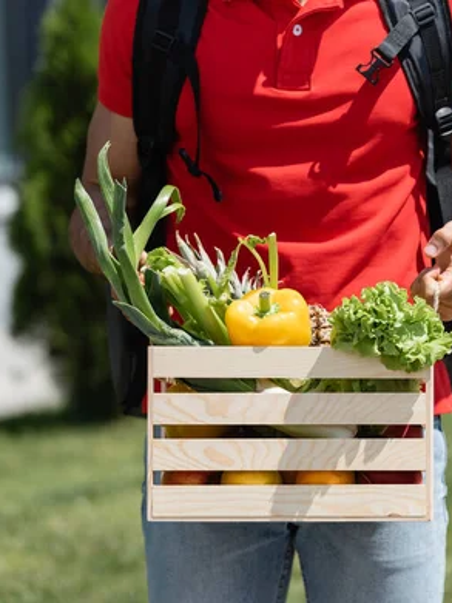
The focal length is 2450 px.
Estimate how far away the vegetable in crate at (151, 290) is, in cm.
349.2
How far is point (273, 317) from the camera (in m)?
3.43
